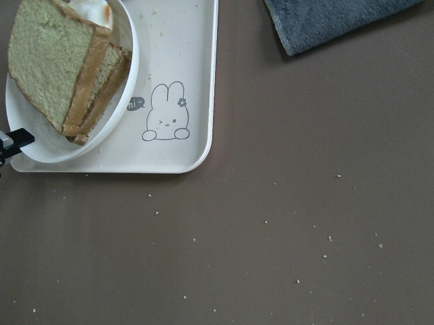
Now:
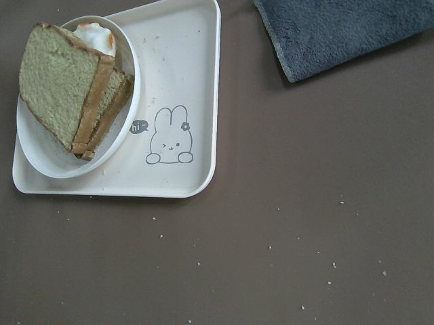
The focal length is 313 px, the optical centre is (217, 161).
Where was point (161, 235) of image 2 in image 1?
[157, 212]
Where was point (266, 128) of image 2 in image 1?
[263, 102]
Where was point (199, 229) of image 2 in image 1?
[194, 205]
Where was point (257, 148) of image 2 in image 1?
[254, 123]
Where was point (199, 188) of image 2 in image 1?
[194, 164]
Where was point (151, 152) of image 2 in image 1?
[147, 129]
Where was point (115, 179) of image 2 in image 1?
[111, 157]
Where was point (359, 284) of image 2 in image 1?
[354, 257]
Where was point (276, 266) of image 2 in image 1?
[271, 240]
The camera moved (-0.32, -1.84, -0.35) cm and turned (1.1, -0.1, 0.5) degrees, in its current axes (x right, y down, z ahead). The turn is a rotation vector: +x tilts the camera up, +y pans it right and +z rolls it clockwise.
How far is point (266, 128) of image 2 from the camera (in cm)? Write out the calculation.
In image 1: (263, 102)
Lens distortion: small
With the camera's turn undone = (263, 102) rotated by (-1.1, 0.1, -0.5) degrees = (263, 108)
Shift in y = 108 - 128 = -20 px
Pixels from centre = 108 - 161 = -53 px
Depth = (focal length * move down - pixels from centre * move ahead) / shift = (313 * (-1.84) - (-53) * (-0.35)) / (-20) = (-575.92 - 18.55) / (-20) = -594.47 / (-20) = 29.7 cm
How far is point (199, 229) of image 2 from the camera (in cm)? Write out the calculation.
In image 1: (194, 205)
Lens distortion: small
With the camera's turn undone = (194, 205) rotated by (-1.1, 0.1, -0.5) degrees = (195, 211)
Shift in y = 211 - 229 = -18 px
Pixels from centre = 211 - 161 = 50 px
Depth = (focal length * move down - pixels from centre * move ahead) / shift = (313 * (-1.84) - 50 * (-0.35)) / (-18) = (-575.92 - (-17.5)) / (-18) = -558.42 / (-18) = 31.0 cm
